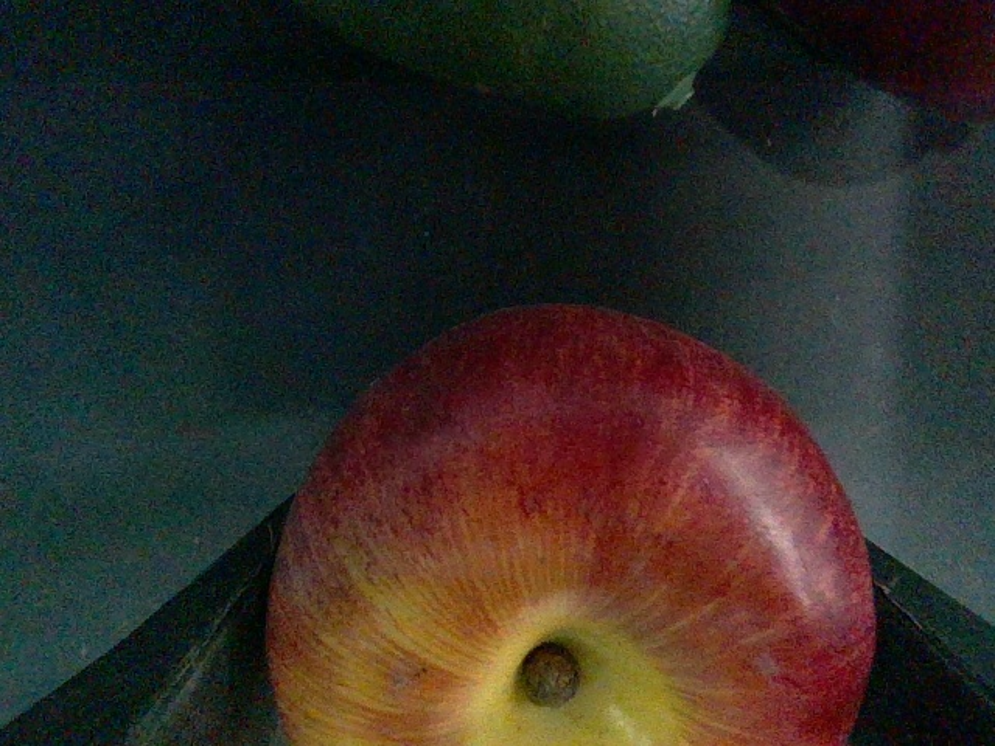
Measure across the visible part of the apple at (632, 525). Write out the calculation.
Real size ≈ 6.4 cm
Edge pixels: (286, 525), (857, 525)
Apparent size = 857 - 286 = 571 px
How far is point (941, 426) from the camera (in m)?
0.13
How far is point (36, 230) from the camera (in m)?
0.13
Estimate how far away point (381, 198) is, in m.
0.13
